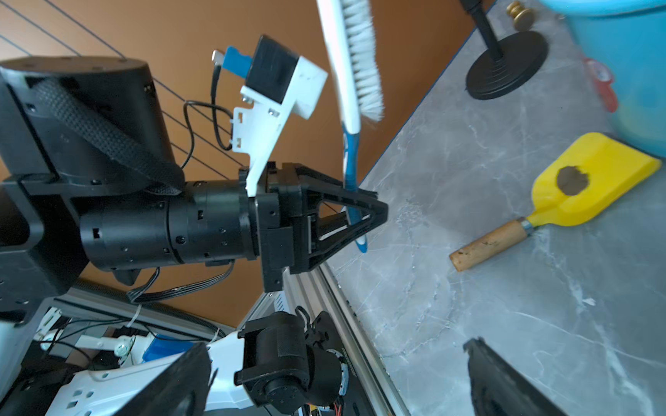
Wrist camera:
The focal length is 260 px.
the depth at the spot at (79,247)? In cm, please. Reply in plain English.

Somewhere near 16.5 cm.

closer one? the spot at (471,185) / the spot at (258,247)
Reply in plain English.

The spot at (258,247) is in front.

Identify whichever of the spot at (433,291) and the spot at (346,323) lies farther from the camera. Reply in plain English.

It would be the spot at (346,323).

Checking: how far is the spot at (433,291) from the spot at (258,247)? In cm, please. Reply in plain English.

Roughly 24.2 cm.

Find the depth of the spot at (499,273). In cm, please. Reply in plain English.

It's 28.2 cm away.

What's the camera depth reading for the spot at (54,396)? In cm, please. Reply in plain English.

28.3 cm or so.

